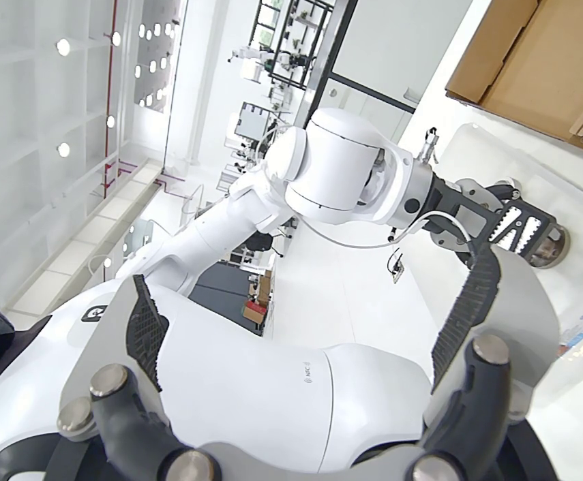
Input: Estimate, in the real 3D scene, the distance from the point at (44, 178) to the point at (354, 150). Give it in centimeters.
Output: Just about 684.5 centimeters.
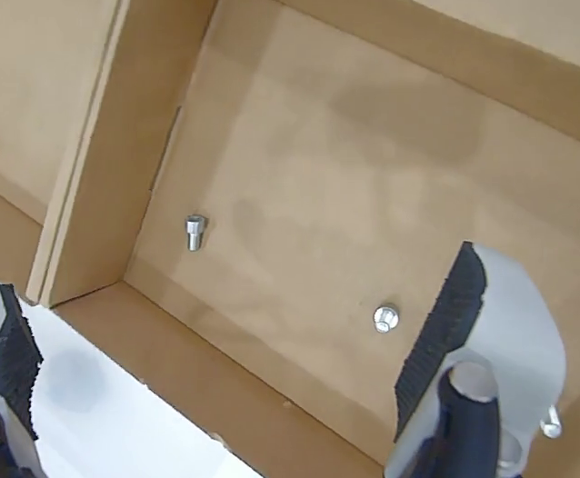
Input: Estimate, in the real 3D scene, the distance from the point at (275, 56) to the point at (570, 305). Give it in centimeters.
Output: Just about 19.1 centimeters.
